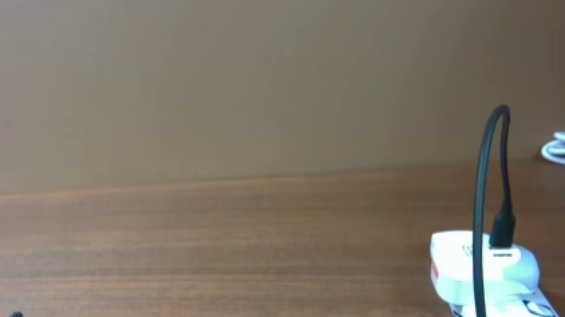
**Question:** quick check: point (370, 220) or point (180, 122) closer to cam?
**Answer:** point (370, 220)

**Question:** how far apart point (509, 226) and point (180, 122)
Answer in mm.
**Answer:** around 436 mm

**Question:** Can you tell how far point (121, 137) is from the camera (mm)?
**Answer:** around 632 mm

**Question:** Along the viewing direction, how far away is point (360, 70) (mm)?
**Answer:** around 582 mm

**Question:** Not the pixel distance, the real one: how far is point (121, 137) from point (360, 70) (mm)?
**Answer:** around 355 mm

